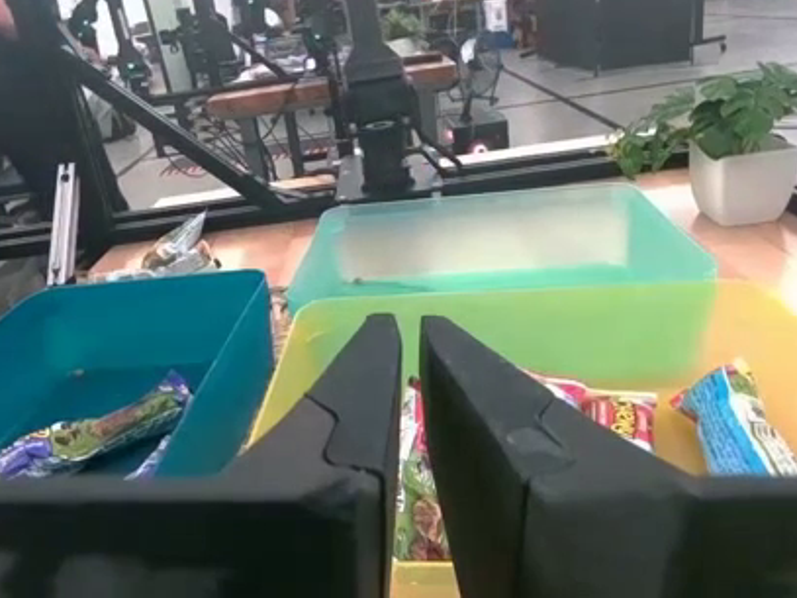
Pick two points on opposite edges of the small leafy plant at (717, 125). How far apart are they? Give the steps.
Real span ≈ 6.6 cm
Opposite edges: (703, 80), (726, 155)
Span in the image = √((726 − 703)² + (155 − 80)²) = 78 px
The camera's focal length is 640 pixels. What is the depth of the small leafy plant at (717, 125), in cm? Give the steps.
Depth = focal length × real span / span in the image = 640 × 6.6 / 78 = 54.2 cm
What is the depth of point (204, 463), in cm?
30.4
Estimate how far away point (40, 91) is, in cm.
71.4
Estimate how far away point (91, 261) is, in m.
0.758
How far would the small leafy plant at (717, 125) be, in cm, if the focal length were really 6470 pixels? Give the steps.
Depth = focal length × real span / span in the image = 6470 × 6.6 / 78 = 547.5 cm
